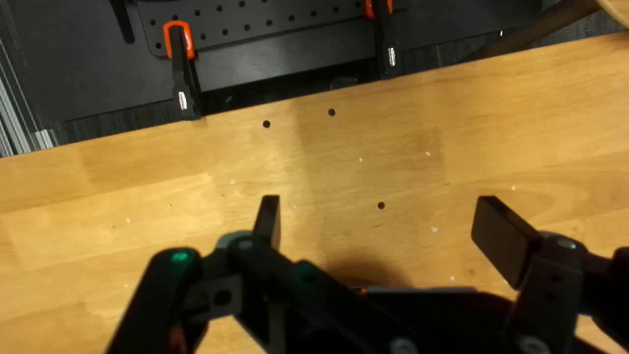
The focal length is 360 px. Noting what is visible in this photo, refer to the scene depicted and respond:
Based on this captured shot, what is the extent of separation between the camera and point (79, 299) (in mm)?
474

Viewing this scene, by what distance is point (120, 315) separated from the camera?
47.7 cm

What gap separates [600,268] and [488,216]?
4.2cm

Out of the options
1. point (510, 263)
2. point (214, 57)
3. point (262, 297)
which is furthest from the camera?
point (214, 57)

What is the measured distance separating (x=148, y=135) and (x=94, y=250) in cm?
16.6

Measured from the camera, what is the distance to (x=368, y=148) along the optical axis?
444 millimetres

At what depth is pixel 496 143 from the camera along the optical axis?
444 millimetres

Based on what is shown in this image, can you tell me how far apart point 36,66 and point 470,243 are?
57.3 centimetres

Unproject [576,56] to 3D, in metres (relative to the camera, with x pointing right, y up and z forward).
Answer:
(0.312, 0.147, 0.431)

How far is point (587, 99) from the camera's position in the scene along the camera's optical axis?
438 millimetres

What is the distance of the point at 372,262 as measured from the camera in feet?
1.53

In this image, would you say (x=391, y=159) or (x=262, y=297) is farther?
(x=391, y=159)

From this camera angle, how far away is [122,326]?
0.08 metres

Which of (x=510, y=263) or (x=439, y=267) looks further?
(x=439, y=267)

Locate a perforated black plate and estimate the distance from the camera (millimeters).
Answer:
(235,20), 422 millimeters

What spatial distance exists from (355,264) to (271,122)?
21.0cm

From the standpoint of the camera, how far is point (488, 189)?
1.485 feet

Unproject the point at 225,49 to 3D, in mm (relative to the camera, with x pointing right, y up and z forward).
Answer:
(-107, 155, 429)
